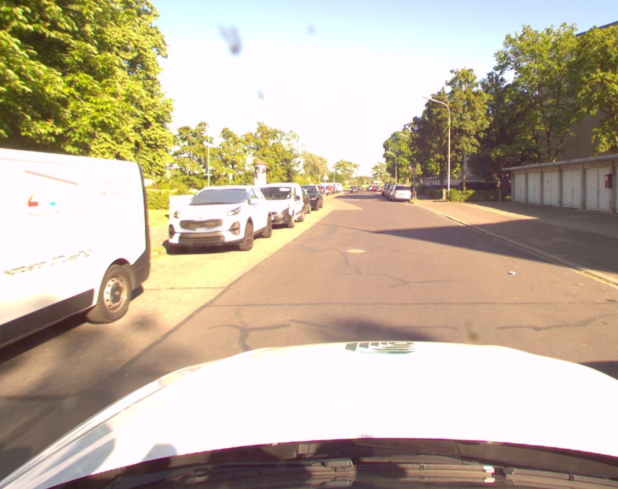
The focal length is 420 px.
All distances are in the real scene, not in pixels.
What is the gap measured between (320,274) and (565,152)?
35.9 metres

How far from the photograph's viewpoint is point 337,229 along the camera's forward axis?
49.2 feet

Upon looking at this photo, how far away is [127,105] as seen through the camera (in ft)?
36.2

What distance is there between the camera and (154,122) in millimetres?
25779

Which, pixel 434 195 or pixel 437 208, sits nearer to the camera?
pixel 437 208

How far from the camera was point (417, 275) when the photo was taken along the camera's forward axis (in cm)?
697

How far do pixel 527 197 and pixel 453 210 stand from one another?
8744mm

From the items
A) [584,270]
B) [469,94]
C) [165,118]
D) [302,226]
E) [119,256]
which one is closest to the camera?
[119,256]

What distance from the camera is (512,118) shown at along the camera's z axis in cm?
3844

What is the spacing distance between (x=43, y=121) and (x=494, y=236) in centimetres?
1211

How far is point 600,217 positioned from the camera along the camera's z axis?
17.1 m

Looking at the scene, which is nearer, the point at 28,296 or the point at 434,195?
the point at 28,296

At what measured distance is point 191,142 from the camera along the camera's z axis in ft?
170

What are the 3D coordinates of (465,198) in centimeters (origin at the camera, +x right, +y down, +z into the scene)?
(1353, -377, 3425)

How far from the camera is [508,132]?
41.0m

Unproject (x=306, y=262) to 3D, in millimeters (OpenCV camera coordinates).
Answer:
(12, 339, 8621)

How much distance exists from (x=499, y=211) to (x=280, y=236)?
14.9m

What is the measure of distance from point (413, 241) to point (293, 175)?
5372 cm

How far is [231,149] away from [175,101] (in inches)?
1078

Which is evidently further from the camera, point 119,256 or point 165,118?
point 165,118

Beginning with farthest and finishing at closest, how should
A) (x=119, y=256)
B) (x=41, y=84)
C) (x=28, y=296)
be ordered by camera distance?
(x=41, y=84) > (x=119, y=256) > (x=28, y=296)

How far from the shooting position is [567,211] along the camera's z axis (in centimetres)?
2091

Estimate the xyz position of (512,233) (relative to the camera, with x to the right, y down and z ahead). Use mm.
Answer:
(6679, -298, 12976)
